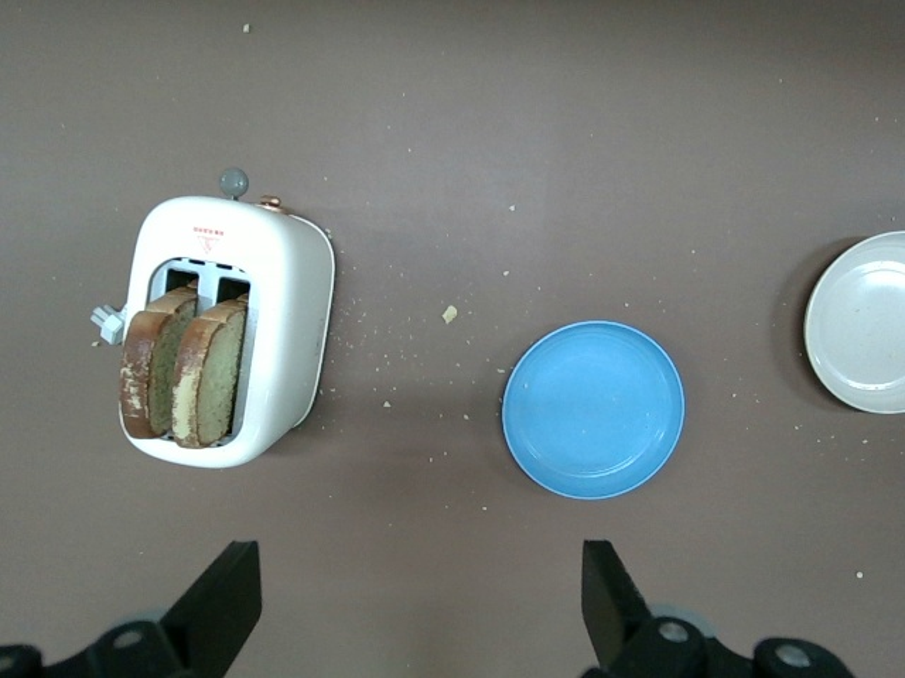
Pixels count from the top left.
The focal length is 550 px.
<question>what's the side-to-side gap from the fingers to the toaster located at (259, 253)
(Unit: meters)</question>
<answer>0.146 m left</answer>
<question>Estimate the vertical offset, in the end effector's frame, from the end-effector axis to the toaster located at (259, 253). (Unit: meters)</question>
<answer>0.111 m up</answer>
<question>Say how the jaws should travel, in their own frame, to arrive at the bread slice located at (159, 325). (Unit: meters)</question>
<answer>0.202 m left, 0.056 m up, 0.228 m forward</answer>
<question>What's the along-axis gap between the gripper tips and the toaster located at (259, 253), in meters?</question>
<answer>0.277 m</answer>
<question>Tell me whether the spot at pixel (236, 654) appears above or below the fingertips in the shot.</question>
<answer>below</answer>
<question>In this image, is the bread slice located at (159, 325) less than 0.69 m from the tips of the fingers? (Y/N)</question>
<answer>Y</answer>
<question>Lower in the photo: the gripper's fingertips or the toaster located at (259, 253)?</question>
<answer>the gripper's fingertips</answer>
